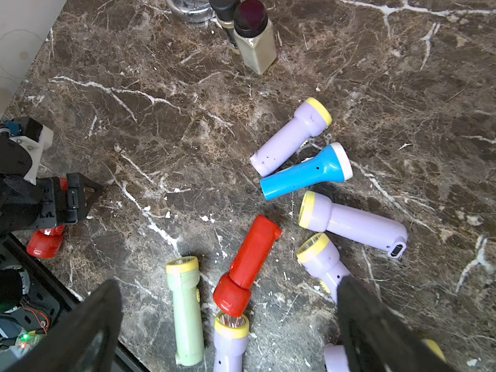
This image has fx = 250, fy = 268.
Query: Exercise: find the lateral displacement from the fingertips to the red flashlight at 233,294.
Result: 5 millimetres to the right
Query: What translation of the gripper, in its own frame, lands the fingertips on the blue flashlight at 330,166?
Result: 126 millimetres to the right / 71 millimetres down / 211 millimetres forward
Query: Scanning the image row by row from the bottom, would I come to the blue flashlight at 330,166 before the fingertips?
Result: no
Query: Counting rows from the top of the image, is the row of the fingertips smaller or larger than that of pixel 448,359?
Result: smaller
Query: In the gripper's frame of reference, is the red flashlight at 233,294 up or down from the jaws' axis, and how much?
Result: 208 millimetres down
